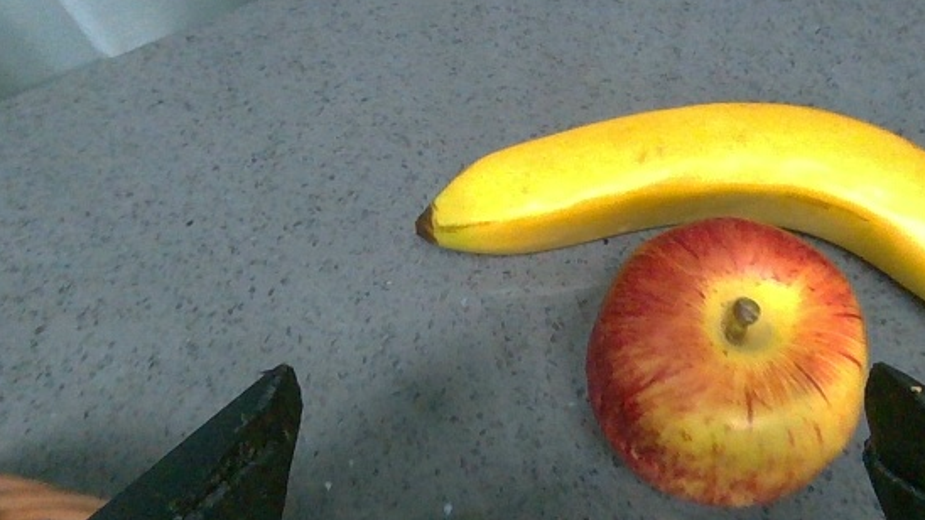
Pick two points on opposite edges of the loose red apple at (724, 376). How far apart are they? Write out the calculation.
Actual span: about 6.9 cm
Opposite edges: (694, 500), (762, 226)
Span in pixels = sqrt((762 - 694)^2 + (500 - 226)^2) = 282 px
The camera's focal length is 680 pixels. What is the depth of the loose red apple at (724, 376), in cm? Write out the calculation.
Depth = focal length * actual span / span in pixels = 680 * 6.9 / 282 = 16.6 cm
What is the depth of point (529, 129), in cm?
27.2
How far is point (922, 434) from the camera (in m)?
0.084
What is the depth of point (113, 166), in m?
0.277
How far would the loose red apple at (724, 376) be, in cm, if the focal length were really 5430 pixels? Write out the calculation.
Depth = focal length * actual span / span in pixels = 5430 * 6.9 / 282 = 132.9 cm
